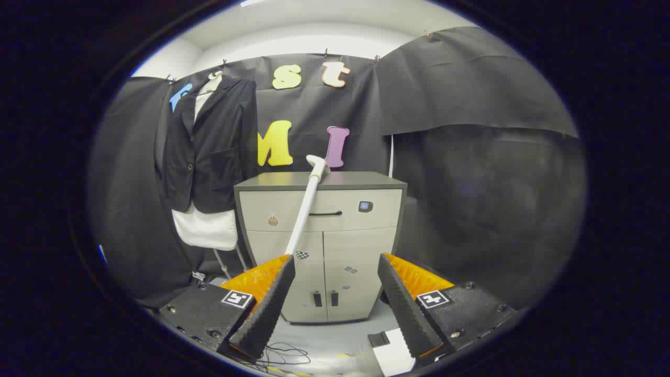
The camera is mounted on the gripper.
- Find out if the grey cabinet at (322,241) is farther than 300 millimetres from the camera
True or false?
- True.
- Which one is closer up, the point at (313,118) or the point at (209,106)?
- The point at (209,106).
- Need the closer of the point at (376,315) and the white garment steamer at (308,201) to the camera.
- The white garment steamer at (308,201).
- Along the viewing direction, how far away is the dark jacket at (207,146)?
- 449 millimetres.
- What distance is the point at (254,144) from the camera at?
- 558 millimetres.
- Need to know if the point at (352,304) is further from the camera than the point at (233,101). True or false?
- True.
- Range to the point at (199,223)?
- 480 millimetres.
